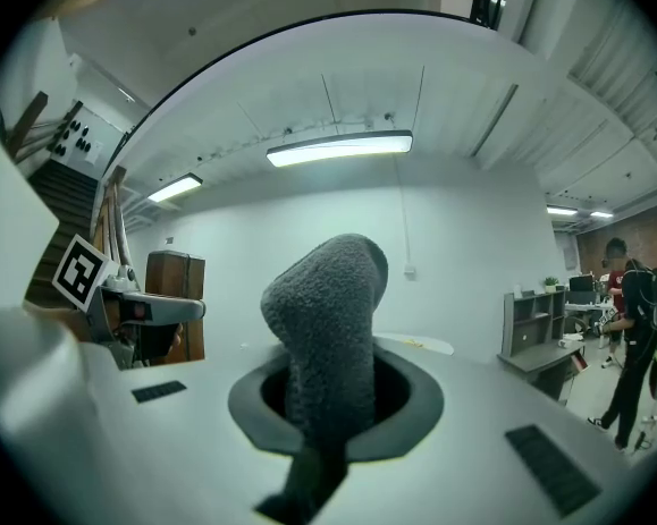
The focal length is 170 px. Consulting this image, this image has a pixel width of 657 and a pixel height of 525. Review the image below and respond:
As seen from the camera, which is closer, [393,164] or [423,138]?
[423,138]

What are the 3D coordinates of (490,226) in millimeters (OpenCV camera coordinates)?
(1640, -347, 1295)

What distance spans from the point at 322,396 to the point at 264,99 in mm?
1685

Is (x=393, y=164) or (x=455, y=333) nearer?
(x=455, y=333)

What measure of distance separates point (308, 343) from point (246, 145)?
2.083 metres

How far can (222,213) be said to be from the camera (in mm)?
2112

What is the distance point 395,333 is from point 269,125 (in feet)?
7.271

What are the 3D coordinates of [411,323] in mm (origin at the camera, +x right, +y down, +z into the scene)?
(746, 567, 1421)

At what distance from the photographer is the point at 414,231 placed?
149.3 cm

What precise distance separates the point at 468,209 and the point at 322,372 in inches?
78.81

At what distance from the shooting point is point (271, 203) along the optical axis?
1.914 meters

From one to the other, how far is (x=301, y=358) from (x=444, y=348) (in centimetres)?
131.3

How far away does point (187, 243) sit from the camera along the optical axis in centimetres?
226.2

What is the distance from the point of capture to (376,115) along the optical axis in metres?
1.123

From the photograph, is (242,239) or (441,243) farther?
(242,239)

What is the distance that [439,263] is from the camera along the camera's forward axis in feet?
4.620

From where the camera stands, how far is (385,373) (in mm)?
73

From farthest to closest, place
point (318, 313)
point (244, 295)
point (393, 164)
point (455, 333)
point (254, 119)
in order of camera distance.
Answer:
point (244, 295) > point (393, 164) > point (455, 333) > point (254, 119) > point (318, 313)

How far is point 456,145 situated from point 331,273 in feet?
7.168

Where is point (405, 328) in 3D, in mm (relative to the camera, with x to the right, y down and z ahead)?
(695, 609, 1429)

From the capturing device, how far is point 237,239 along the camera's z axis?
1.986 meters

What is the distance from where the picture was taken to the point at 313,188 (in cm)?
179.9

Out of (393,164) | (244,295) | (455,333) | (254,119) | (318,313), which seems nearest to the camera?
(318,313)
